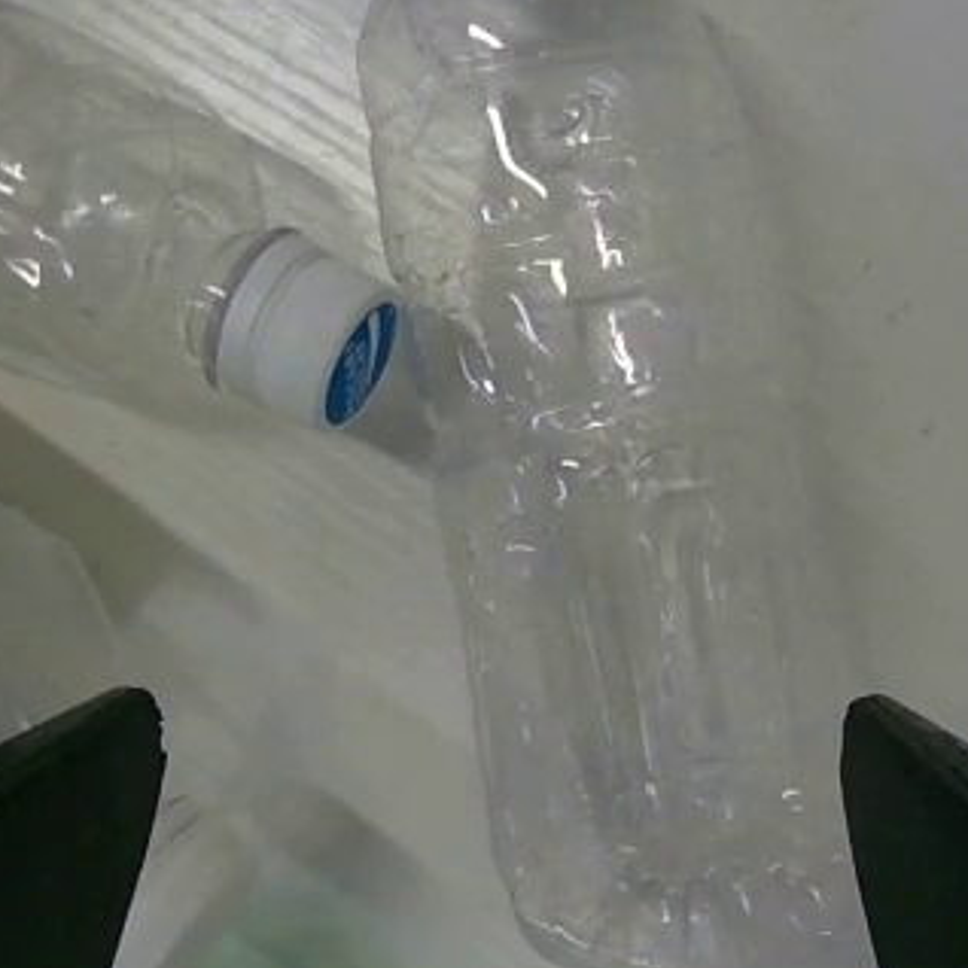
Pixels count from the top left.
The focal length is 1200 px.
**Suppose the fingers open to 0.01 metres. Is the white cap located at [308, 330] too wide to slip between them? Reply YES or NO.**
YES

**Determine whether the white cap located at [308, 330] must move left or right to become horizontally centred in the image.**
right

